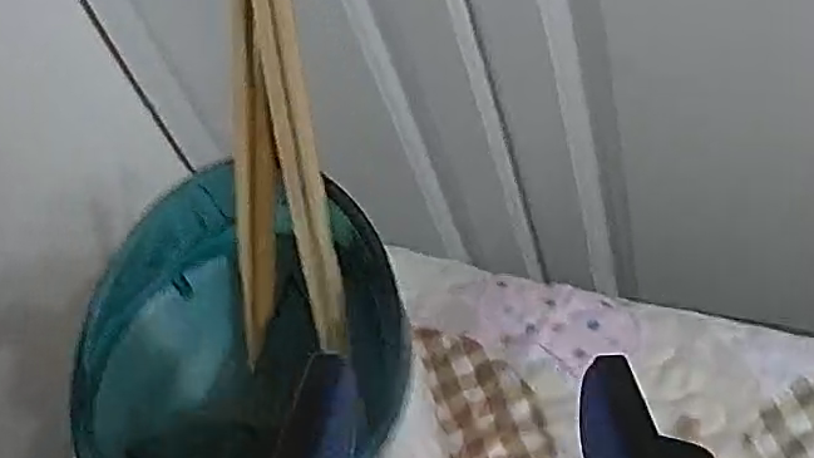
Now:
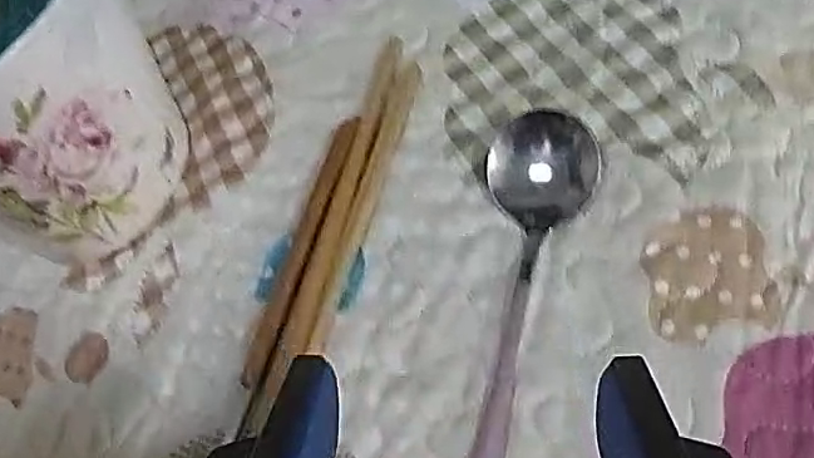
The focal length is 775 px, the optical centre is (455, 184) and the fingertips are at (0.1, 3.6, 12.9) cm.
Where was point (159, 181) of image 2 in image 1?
out of view
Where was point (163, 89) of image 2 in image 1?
[426, 409]
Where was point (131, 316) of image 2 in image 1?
out of view
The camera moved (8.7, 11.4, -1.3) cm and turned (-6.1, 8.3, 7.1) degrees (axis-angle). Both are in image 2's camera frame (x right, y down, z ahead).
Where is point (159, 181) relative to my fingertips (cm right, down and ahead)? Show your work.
Match in image 1: out of view, so can't triangulate
Estimated depth ≈ 29.9 cm
Right of the camera ≈ -12.0 cm
Down from the camera ≈ -0.1 cm
From the fingertips = (right, down, depth) - fingertips = (-12.0, -0.1, 29.9) - (0.1, 3.6, 12.9) = (-12.1, -3.7, 17.0) cm
Between the fingers? no
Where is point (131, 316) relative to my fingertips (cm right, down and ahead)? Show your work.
Match in image 1: out of view, so can't triangulate
Estimated depth ≈ 27.8 cm
Right of the camera ≈ -12.5 cm
Down from the camera ≈ 5.1 cm
From the fingertips = (right, down, depth) - fingertips = (-12.5, 5.1, 27.8) - (0.1, 3.6, 12.9) = (-12.6, 1.5, 14.9) cm
Between the fingers? no
